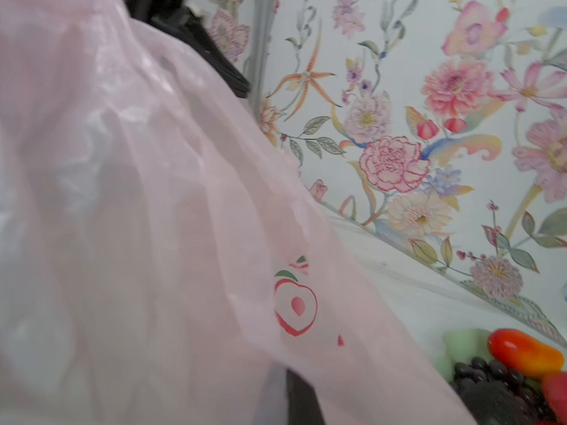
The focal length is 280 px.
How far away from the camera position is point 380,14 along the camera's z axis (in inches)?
23.08

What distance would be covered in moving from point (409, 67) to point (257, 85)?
1.401 ft

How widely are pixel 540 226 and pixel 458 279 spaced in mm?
184

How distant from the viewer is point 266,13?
2.421 feet

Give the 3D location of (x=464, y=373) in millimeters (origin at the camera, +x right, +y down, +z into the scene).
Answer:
(236, 197, 371)

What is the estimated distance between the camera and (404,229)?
69.3 centimetres

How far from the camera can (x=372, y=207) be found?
0.728 metres

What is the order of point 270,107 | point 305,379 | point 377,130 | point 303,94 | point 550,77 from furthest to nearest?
point 270,107 > point 303,94 > point 377,130 > point 550,77 > point 305,379

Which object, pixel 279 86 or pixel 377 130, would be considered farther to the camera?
pixel 279 86

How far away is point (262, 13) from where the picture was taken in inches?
28.99

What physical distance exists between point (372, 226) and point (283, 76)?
45.8 centimetres

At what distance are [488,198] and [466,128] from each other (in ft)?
0.459

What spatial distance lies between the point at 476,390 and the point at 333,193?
544 mm

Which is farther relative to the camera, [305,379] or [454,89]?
[454,89]

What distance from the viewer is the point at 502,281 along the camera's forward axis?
0.593 meters

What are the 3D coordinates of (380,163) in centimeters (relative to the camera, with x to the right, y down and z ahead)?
(23.9, -11.4, 68.6)

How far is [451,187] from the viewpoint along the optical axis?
0.605m

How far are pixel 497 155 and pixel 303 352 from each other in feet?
1.975

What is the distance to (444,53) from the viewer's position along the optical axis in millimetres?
541

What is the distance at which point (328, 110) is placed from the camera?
729mm

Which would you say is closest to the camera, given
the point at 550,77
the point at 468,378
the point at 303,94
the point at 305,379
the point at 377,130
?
the point at 305,379

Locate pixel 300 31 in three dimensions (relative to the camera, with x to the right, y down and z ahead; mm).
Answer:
(44, -435, 706)

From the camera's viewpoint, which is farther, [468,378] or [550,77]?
[550,77]
